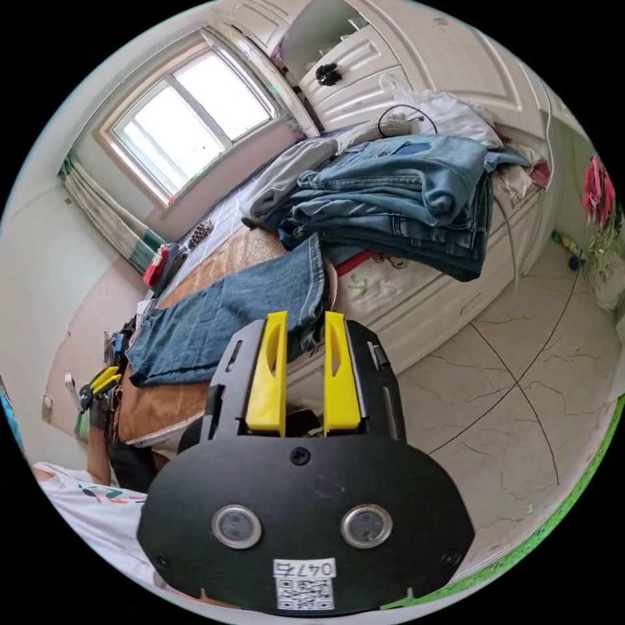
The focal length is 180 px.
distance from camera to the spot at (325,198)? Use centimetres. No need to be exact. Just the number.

35

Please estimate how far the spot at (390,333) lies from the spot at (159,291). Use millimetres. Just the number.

1425

